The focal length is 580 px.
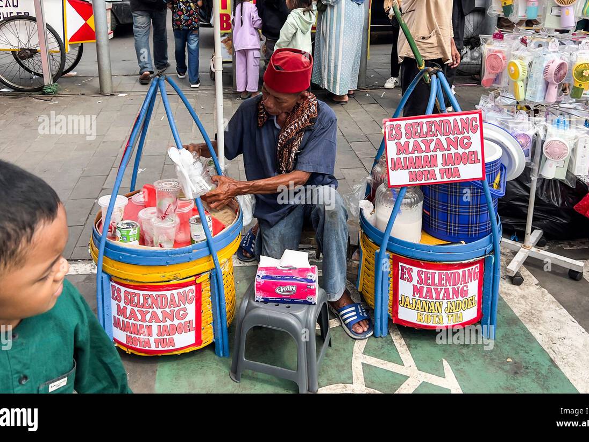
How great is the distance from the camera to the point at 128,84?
7.80 meters

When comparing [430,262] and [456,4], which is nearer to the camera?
[430,262]

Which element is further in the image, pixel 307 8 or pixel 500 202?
pixel 307 8

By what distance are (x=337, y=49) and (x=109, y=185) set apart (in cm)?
328

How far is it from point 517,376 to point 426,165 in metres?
1.06

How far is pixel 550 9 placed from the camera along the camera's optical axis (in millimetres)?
3573

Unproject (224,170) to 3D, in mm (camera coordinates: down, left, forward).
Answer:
(-274, 378, 3164)

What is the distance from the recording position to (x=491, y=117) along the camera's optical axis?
3535 mm

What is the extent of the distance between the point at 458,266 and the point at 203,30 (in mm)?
10318

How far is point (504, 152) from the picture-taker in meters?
3.09

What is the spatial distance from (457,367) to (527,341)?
468 millimetres

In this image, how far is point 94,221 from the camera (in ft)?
9.25

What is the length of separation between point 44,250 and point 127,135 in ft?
16.5

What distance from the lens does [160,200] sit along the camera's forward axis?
9.19 feet

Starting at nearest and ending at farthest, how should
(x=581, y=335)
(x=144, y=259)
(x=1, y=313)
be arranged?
1. (x=1, y=313)
2. (x=144, y=259)
3. (x=581, y=335)

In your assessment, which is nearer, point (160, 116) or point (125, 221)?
point (125, 221)

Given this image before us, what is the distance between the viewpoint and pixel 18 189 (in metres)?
1.07

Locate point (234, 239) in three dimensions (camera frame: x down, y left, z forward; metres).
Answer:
(0.09, 0.28, 2.77)

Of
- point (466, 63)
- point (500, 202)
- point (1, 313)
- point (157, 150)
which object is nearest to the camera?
point (1, 313)

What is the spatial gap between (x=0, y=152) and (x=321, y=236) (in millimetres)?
3828

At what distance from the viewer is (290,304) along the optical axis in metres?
2.53

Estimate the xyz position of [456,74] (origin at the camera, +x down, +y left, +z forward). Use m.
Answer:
(-2.08, -2.32, 8.27)

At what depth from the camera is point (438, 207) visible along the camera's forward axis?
9.34ft
